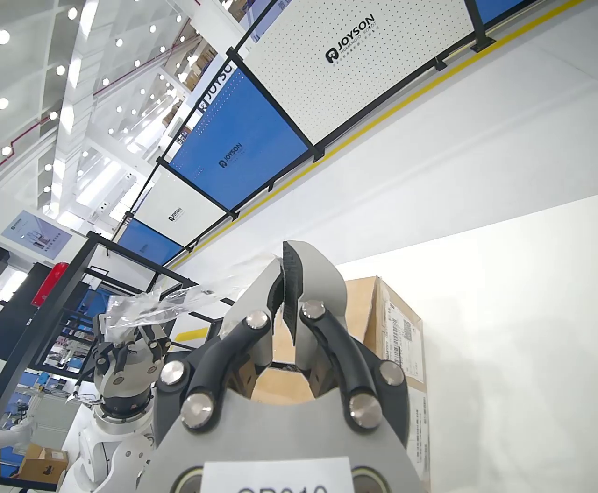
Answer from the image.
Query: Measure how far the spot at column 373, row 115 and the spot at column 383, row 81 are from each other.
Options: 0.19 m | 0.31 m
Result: 0.31 m
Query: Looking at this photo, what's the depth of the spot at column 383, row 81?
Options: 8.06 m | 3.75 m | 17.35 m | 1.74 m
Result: 1.74 m
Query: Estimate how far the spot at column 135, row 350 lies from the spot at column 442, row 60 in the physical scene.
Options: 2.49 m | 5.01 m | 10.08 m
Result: 2.49 m
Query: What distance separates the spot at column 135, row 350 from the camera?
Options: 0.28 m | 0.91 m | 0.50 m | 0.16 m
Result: 0.28 m
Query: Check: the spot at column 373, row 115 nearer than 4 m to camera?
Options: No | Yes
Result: Yes
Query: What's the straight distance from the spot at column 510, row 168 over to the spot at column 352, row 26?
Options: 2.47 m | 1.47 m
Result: 1.47 m
